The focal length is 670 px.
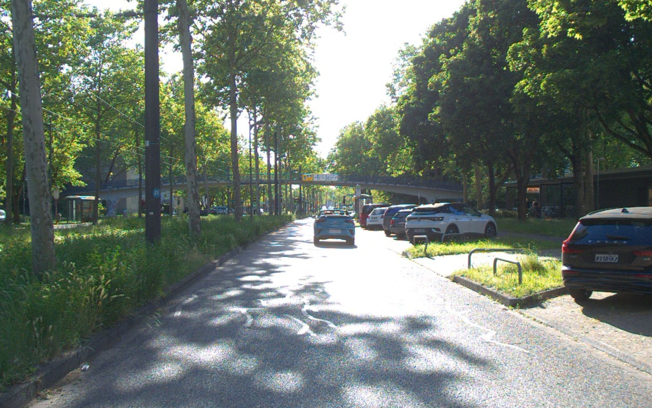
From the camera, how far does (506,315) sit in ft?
32.1

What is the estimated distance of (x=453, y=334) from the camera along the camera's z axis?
8241mm

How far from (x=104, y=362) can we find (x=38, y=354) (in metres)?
0.88

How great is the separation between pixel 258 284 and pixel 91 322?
6193mm

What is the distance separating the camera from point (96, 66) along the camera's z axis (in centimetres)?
4821

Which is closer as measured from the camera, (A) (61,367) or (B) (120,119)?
(A) (61,367)

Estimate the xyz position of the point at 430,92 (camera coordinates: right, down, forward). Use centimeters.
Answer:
(638, -649, 4080)

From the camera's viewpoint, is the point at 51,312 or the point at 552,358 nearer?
the point at 51,312

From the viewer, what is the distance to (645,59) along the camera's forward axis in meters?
21.3

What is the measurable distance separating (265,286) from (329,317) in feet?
11.8

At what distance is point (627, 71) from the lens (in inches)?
908

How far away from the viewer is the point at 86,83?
4278cm

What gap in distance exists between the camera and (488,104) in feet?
104

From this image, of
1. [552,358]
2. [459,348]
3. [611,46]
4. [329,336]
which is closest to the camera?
[552,358]

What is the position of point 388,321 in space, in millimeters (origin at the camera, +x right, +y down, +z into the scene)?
(851, 1536, 9205)

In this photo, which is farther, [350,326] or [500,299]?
[500,299]

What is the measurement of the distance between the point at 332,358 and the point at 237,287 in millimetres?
6153

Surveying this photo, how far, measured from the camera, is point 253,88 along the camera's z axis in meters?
43.5

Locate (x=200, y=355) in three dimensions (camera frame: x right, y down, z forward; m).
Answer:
(-1.30, 1.50, 6.91)

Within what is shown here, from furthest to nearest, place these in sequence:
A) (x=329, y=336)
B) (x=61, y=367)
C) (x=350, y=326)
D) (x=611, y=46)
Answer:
1. (x=611, y=46)
2. (x=350, y=326)
3. (x=329, y=336)
4. (x=61, y=367)

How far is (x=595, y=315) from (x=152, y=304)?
6.28 m

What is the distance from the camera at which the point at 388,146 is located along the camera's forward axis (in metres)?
63.7

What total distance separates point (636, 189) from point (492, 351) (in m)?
48.4
